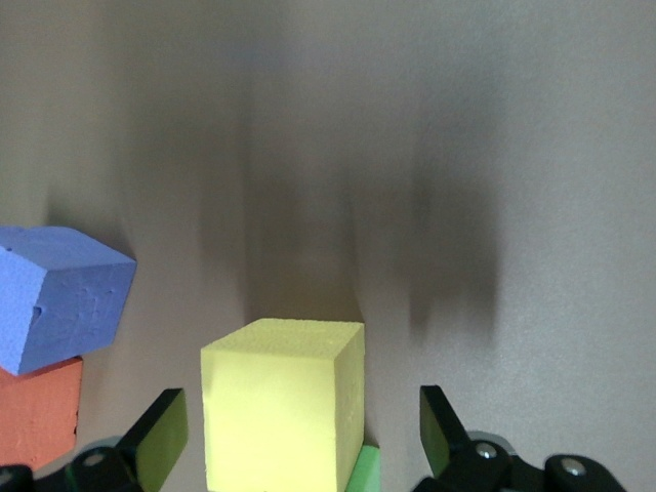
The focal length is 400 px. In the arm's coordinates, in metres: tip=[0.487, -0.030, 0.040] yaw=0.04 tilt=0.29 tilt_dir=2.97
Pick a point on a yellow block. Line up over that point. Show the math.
Yellow block: at (283, 379)
Where the gripper would land: (304, 392)
Offset right in the image ~ -0.002 m
Offset up in the image ~ 0.012 m
Image right, in the arm's axes = (cos(yaw), sin(yaw)) = (cos(0.04), sin(0.04)) = (0.999, 0.040)
Image up, in the arm's axes = (-sin(yaw), cos(yaw)) = (-0.040, 0.999)
Move = offset right * image right + offset up * image up = -0.002 * (0.999, 0.040) + 0.012 * (-0.040, 0.999) = (-0.002, 0.012) m
Target = tip + move = (0.487, -0.030) + (-0.002, 0.012) = (0.485, -0.018) m
Distance to move = sqrt((-0.002)**2 + 0.012**2) = 0.012 m
Lined up before moving (within 0.02 m)? 0.012 < 0.02, so yes
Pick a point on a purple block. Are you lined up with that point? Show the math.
Purple block: at (65, 282)
Where the gripper would land: (304, 392)
Offset right in the image ~ -0.129 m
Offset up in the image ~ 0.041 m
Image right, in the arm's axes = (cos(yaw), sin(yaw)) = (cos(0.04), sin(0.04)) = (0.999, 0.040)
Image up, in the arm's axes = (-sin(yaw), cos(yaw)) = (-0.040, 0.999)
Move = offset right * image right + offset up * image up = -0.129 * (0.999, 0.040) + 0.041 * (-0.040, 0.999) = (-0.131, 0.036) m
Target = tip + move = (0.487, -0.030) + (-0.131, 0.036) = (0.356, 0.006) m
Distance to move = sqrt((-0.131)**2 + 0.036**2) = 0.136 m
Lined up (within 0.02 m)? 0.136 >= 0.02, so no
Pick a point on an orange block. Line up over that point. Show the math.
Orange block: at (39, 400)
Where the gripper would land: (304, 392)
Offset right in the image ~ -0.173 m
Offset up in the image ~ -0.033 m
Image right, in the arm's axes = (cos(yaw), sin(yaw)) = (cos(0.04), sin(0.04)) = (0.999, 0.040)
Image up, in the arm's axes = (-sin(yaw), cos(yaw)) = (-0.040, 0.999)
Move = offset right * image right + offset up * image up = -0.173 * (0.999, 0.040) + (-0.033) * (-0.040, 0.999) = (-0.172, -0.040) m
Target = tip + move = (0.487, -0.030) + (-0.172, -0.040) = (0.315, -0.070) m
Distance to move = sqrt((-0.172)**2 + (-0.040)**2) = 0.177 m
Lined up before moving (within 0.02 m)? 0.177 >= 0.02, so no
